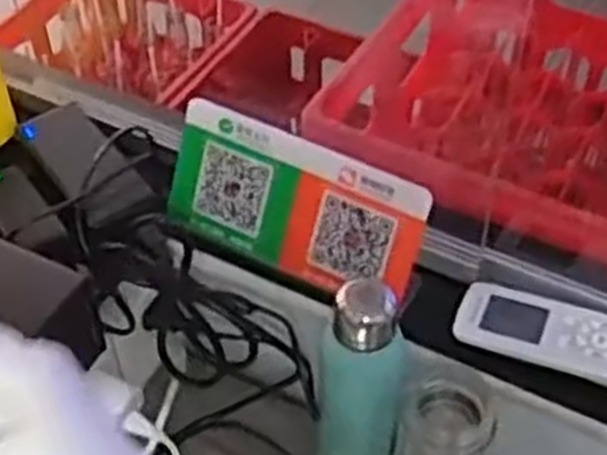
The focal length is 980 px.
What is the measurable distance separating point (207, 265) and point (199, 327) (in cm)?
5.8

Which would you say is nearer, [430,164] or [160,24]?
[430,164]

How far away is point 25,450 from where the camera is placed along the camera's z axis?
38.1cm

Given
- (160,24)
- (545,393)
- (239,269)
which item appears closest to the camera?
(545,393)

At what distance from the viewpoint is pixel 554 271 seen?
0.721m

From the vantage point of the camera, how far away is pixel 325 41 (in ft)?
4.136

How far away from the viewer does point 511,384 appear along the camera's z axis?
67.8cm

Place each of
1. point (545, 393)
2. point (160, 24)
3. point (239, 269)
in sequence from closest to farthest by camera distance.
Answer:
point (545, 393), point (239, 269), point (160, 24)

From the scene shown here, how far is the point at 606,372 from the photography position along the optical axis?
64.3cm

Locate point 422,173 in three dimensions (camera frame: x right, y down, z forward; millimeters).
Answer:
(94, -43, 766)

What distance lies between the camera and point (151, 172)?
78.2cm

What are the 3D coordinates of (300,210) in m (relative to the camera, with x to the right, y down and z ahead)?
(-0.002, -0.013, 0.712)

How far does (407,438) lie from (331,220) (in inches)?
6.58

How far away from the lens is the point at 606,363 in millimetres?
650

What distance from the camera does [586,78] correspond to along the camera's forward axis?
1.059m

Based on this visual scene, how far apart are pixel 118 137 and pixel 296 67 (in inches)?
22.83

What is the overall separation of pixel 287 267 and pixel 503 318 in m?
0.162

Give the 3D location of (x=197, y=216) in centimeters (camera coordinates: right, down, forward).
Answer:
(-8.2, -0.9, 75.6)

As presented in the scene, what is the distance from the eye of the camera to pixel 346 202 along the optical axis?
69.4 cm

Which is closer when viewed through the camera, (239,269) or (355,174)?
(355,174)

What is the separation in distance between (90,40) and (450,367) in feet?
2.717

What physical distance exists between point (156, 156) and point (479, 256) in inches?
10.54
